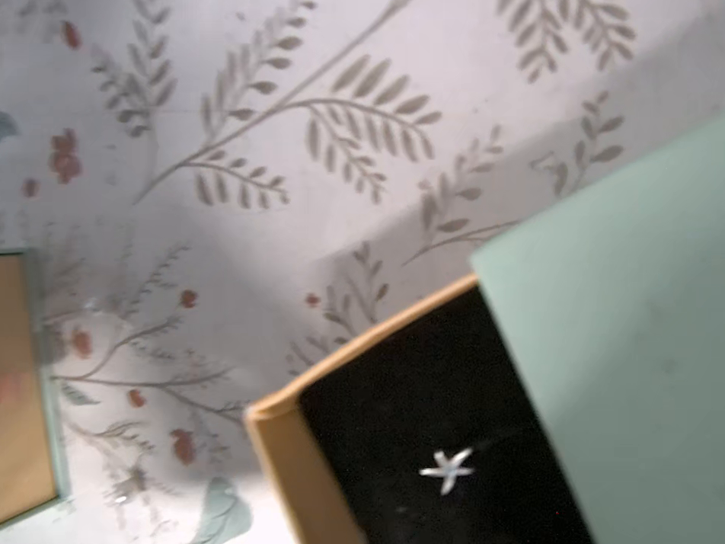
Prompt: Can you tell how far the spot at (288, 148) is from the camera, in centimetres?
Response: ~14.7 cm

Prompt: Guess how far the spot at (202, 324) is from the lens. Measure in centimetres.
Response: ~17.2 cm

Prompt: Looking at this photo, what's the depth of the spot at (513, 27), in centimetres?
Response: ~10.9 cm

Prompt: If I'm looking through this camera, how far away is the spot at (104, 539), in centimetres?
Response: ~21.3 cm

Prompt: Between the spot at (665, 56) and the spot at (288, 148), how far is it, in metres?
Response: ~0.095 m

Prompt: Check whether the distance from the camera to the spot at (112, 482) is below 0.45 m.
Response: yep

